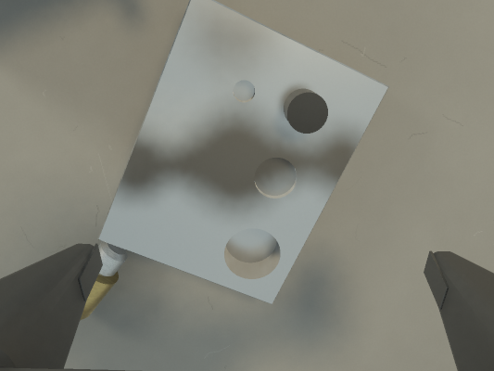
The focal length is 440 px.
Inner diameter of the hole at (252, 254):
0.025 meters
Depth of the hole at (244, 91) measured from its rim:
0.005 meters
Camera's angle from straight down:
18 degrees
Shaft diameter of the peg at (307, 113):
0.015 meters
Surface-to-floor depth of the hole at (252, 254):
0.015 meters
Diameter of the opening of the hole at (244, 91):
0.009 meters
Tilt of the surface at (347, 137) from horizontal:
0 degrees
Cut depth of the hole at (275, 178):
0.003 meters
